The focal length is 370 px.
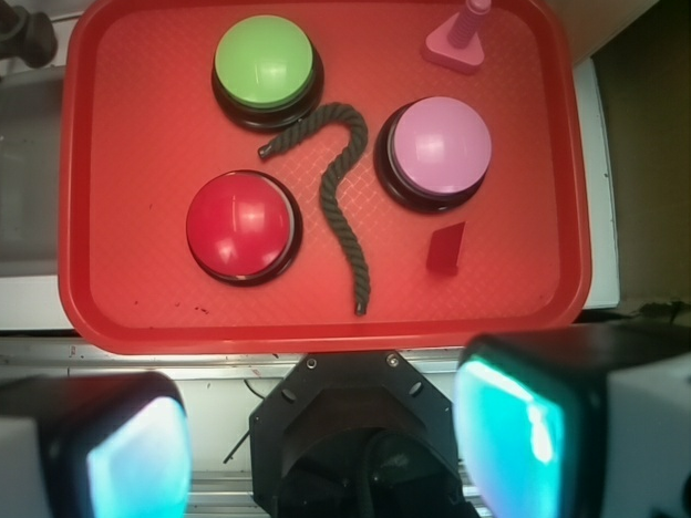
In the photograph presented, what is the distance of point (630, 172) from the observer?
30.0cm

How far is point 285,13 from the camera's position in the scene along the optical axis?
28.9cm

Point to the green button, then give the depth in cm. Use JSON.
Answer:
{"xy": [266, 69], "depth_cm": 25.0}

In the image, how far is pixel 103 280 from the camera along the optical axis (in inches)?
10.51

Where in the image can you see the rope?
(330, 198)

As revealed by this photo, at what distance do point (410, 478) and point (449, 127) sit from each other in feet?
0.729

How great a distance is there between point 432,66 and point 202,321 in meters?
0.275

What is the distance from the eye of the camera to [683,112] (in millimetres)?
245

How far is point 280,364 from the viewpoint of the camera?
278mm

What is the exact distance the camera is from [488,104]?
300mm

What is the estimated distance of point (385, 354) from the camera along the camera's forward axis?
26.7 centimetres

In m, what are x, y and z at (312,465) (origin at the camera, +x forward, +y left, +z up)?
(0.192, 0.017, -0.112)

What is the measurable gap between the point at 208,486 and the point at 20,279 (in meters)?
0.226

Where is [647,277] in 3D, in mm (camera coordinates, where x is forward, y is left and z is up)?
(292, -248, -15)

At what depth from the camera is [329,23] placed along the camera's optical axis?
0.956 ft

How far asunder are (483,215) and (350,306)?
128 mm
